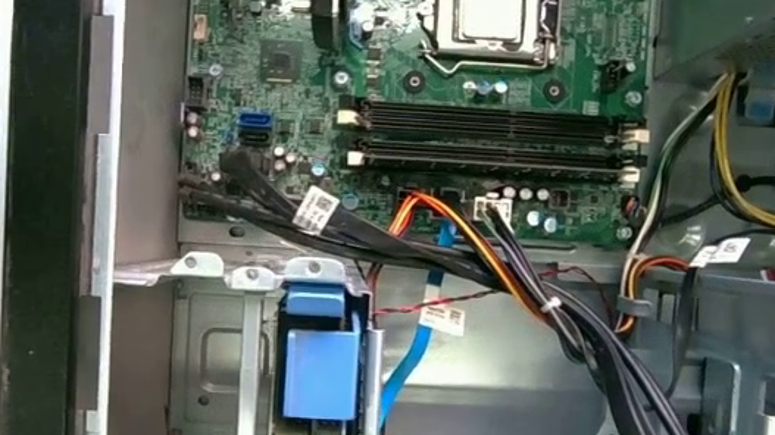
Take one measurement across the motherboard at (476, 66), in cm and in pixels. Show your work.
Physical size ≈ 24.4 cm
Endpoints: (188, 53), (646, 74)
Size in pixels = √((646 − 188)² + (74 − 53)²) = 458 px
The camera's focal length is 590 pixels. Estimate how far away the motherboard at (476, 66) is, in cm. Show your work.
Depth = focal length × physical size ÷ size in pixels = 590 × 24.4 ÷ 458 = 31.4 cm
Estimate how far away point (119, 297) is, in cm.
23.8
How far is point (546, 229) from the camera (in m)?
0.305
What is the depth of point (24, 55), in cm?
14.9
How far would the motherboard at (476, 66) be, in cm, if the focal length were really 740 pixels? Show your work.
Depth = focal length × physical size ÷ size in pixels = 740 × 24.4 ÷ 458 = 39.4 cm
